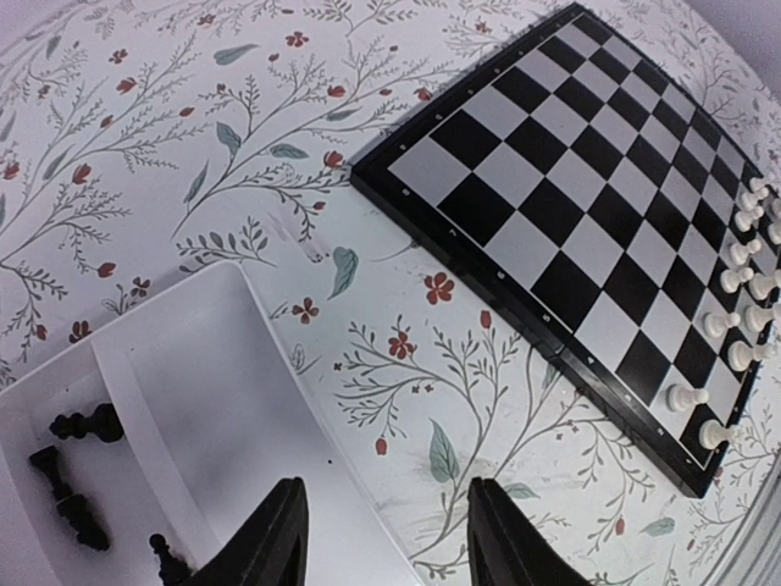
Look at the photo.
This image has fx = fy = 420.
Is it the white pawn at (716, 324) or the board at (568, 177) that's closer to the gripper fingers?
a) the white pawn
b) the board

b)

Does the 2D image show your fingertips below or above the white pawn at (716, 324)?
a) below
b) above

a)

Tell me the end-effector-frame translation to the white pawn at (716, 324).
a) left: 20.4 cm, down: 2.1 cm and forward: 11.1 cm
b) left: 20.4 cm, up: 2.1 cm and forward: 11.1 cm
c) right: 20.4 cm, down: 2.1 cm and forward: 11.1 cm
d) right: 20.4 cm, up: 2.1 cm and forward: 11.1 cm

c)

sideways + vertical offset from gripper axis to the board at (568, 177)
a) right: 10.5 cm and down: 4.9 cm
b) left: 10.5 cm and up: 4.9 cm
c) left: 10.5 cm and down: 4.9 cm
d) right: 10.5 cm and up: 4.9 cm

d)

